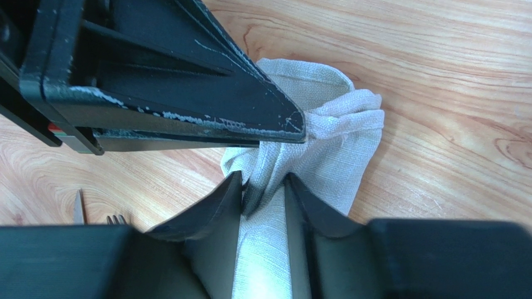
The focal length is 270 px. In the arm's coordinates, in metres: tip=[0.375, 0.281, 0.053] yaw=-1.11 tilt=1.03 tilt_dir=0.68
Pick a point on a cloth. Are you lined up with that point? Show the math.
Cloth: pixel (327, 161)
Going straight down, the gripper lands at: (261, 179)
Gap right in the image ≈ 0.035 m
Gap up in the image ≈ 0.010 m
Image right, in the arm's axes = (cos(yaw), sin(yaw)) = (cos(-1.11), sin(-1.11)) = (0.445, -0.896)
Image up, in the arm's axes = (-sin(yaw), cos(yaw)) = (0.896, 0.445)
Move = gap right * image right + gap up * image up = 0.035 * (0.445, -0.896) + 0.010 * (0.896, 0.445) = (0.025, -0.027) m
Goal = tip + move = (0.375, 0.281) + (0.025, -0.027) = (0.400, 0.254) m
Distance to move = sqrt(0.025^2 + (-0.027)^2) = 0.037 m
Lined up (within 0.02 m)? 0.037 >= 0.02, so no
